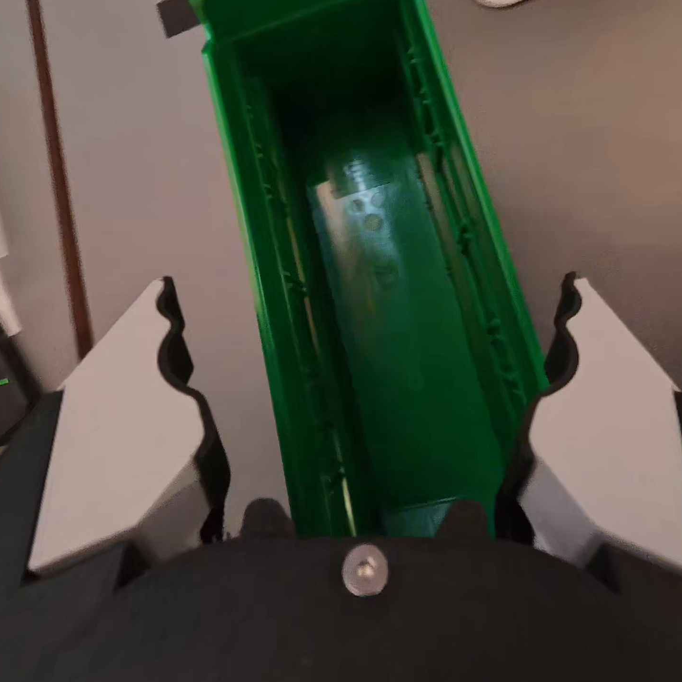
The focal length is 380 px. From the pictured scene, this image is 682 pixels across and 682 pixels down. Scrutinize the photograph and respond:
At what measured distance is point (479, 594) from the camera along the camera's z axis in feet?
0.161

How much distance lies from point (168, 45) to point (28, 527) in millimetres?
496

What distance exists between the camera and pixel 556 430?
0.071 m

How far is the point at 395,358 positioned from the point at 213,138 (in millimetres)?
300

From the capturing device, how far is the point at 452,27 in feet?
1.061

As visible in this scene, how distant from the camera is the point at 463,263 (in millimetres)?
195

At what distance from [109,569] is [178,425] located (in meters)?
0.024

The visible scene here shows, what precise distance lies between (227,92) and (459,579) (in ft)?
0.694

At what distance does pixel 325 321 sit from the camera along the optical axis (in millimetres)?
229

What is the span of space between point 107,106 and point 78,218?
12.5 centimetres

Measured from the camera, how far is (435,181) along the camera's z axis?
21.1 centimetres

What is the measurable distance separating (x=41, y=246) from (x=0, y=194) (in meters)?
0.085

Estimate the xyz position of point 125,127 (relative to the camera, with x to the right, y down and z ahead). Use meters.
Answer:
(-0.225, -0.227, 0.399)

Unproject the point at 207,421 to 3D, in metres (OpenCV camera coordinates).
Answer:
(-0.025, 0.015, 0.078)

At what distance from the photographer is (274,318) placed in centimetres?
16.4

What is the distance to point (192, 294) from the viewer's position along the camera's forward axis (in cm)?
37.0

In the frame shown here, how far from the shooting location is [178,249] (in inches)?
14.80

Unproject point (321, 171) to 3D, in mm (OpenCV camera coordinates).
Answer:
(-12, -120, 258)
